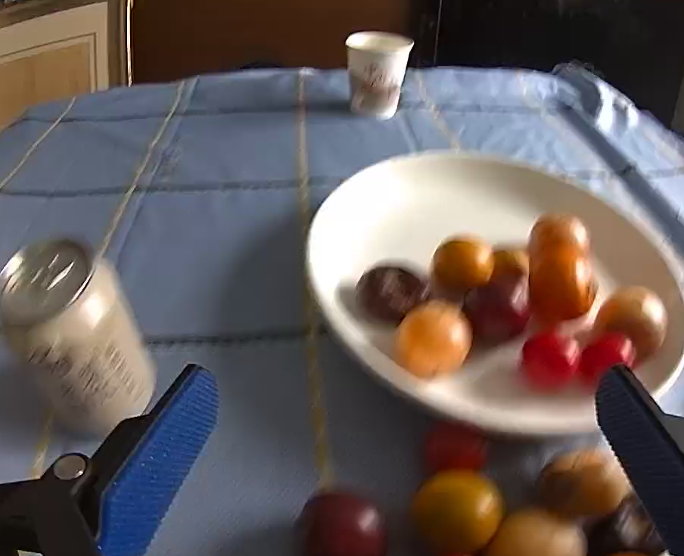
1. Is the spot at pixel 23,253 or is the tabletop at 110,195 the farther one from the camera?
the tabletop at 110,195
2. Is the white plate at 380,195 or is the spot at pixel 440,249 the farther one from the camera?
the white plate at 380,195
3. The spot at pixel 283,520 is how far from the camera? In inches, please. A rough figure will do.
approximately 8 inches
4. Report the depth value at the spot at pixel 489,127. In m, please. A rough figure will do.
approximately 0.50 metres
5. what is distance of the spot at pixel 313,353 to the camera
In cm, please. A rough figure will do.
approximately 27 centimetres
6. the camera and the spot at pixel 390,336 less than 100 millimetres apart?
nope
